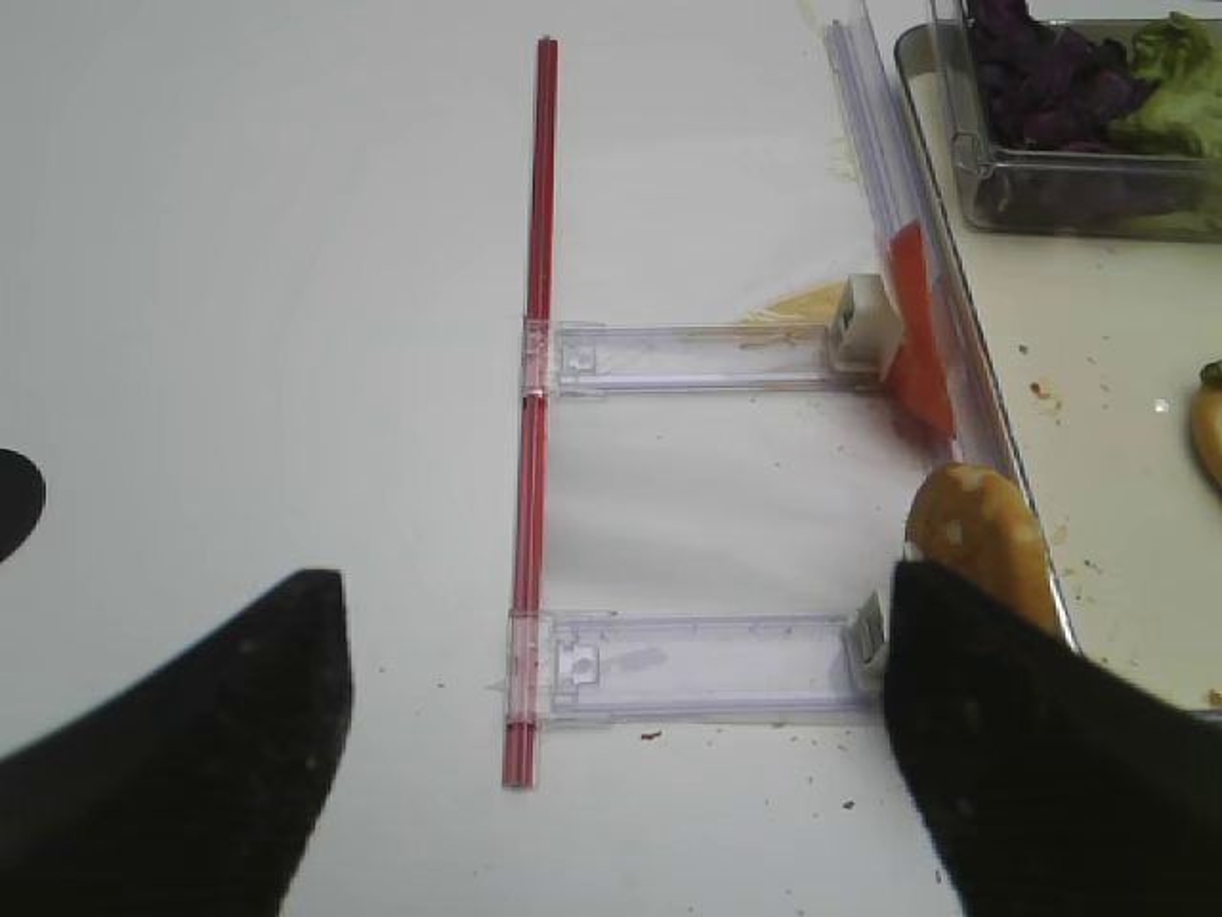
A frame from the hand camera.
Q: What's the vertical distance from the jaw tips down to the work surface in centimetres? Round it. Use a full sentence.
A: The tool tip's height over the work surface is 21 centimeters.
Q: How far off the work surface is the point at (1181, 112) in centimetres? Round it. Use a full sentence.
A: Relative to the work surface, the height of the point at (1181, 112) is 4 centimeters.
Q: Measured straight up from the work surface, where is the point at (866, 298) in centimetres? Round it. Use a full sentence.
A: The point at (866, 298) is 5 centimeters above the work surface.
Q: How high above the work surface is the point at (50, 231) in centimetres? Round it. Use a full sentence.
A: Measured up from the work surface, the point at (50, 231) is at 0 centimeters.
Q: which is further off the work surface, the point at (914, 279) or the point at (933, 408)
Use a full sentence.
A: Of the point at (914, 279) and the point at (933, 408), the point at (914, 279) is higher.
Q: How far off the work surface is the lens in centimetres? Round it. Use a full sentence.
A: The lens's height over the work surface is 33 centimeters.
